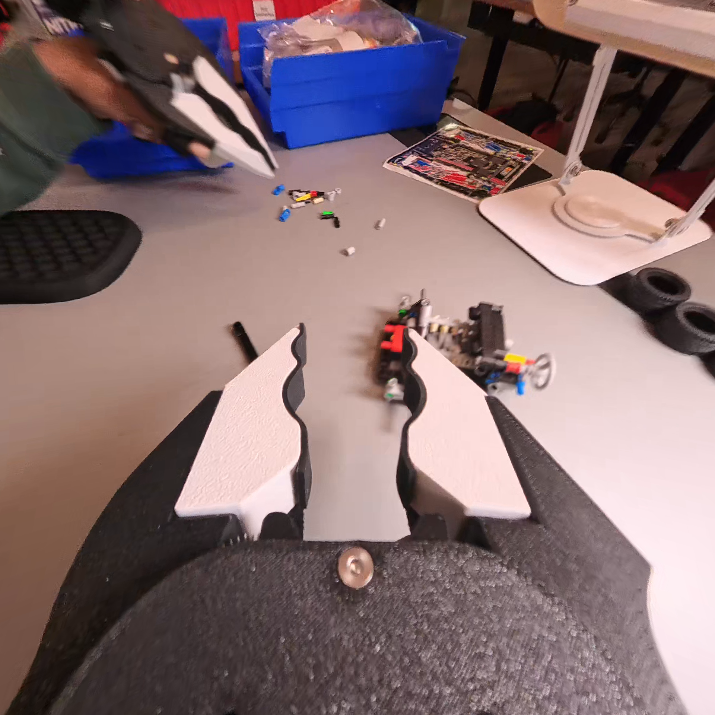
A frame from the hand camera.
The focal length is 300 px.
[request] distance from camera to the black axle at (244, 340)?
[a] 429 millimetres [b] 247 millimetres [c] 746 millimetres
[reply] [b]
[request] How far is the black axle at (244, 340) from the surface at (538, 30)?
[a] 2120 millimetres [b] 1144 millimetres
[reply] [a]
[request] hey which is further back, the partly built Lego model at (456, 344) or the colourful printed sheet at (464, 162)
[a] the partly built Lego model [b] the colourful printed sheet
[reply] [b]
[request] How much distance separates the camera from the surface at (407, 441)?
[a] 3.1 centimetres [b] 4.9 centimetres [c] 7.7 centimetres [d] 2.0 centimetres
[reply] [c]
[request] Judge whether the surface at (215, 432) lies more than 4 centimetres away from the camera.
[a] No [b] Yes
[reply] [b]
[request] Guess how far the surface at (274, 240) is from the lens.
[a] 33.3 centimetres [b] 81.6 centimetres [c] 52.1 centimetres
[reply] [a]
